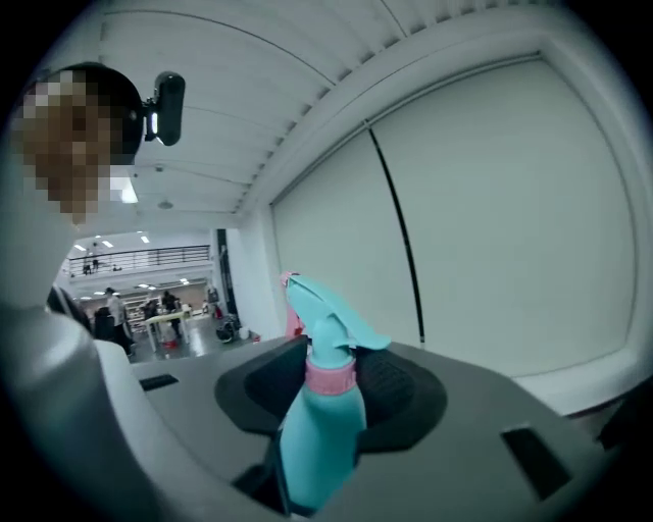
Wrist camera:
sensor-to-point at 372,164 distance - 1.16 m
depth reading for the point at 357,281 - 1.40 m
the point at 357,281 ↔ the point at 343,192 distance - 0.87 m
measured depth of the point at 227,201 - 2.46 m
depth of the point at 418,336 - 1.04 m
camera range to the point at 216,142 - 1.22 m
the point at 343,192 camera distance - 1.40 m
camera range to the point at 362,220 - 1.30 m
